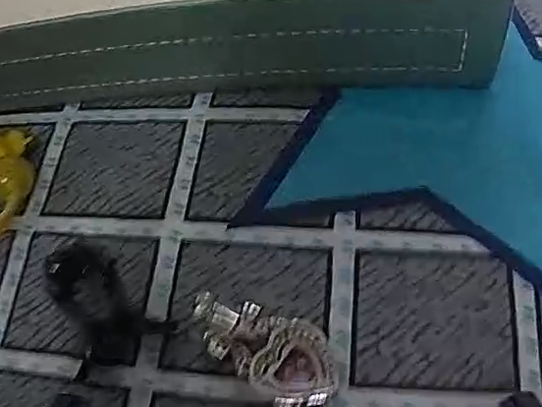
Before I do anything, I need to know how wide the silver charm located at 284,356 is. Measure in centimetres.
about 1.7 centimetres
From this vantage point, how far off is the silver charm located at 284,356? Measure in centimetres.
about 13.2 centimetres
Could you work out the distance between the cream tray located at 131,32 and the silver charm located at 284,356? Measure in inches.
about 3.7 inches
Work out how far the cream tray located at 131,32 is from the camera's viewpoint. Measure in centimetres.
about 15.3 centimetres
